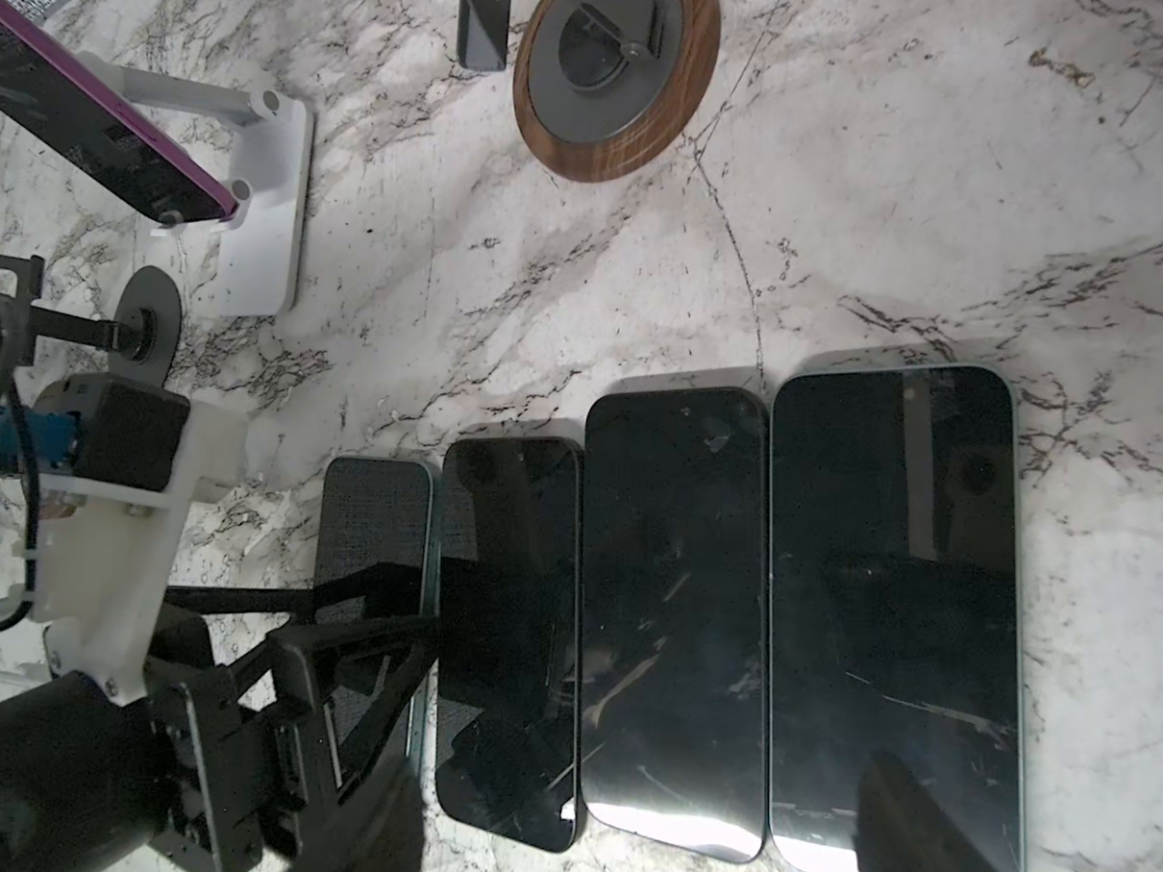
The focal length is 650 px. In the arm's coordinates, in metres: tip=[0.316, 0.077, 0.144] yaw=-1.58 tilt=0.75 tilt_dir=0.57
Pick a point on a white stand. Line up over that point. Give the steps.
White stand: pixel (263, 205)
Going straight down, the gripper lands at: (807, 650)
Offset right in the picture ≈ -0.285 m
Offset up in the picture ≈ 0.201 m
Picture right, in the arm's axes = (cos(yaw), sin(yaw)) = (cos(-1.58), sin(-1.58)) = (-0.009, -1.000)
Picture up, in the arm's axes = (-sin(yaw), cos(yaw)) = (1.000, -0.009)
Move = offset right × picture right + offset up × picture up = -0.285 × (-0.009, -1.000) + 0.201 × (1.000, -0.009) = (0.204, 0.283) m
Goal = tip + move = (0.316, 0.077) + (0.204, 0.283) = (0.520, 0.360) m
Distance to move = √(0.204² + 0.283²) = 0.349 m
Already lined up (within 0.02 m)? 0.349 ≥ 0.02, so no
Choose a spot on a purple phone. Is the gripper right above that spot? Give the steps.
Purple phone: pixel (9, 44)
Going straight down, the gripper lands at: (807, 650)
Offset right in the picture ≈ -0.267 m
Offset up in the picture ≈ 0.209 m
Picture right, in the arm's axes = (cos(yaw), sin(yaw)) = (cos(-1.58), sin(-1.58)) = (-0.009, -1.000)
Picture up, in the arm's axes = (-sin(yaw), cos(yaw)) = (1.000, -0.009)
Move = offset right × picture right + offset up × picture up = -0.267 × (-0.009, -1.000) + 0.209 × (1.000, -0.009) = (0.211, 0.265) m
Goal = tip + move = (0.316, 0.077) + (0.211, 0.265) = (0.527, 0.342) m
Distance to move = √(0.211² + 0.265²) = 0.339 m
Lined up (within 0.02 m)? 0.339 ≥ 0.02, so no
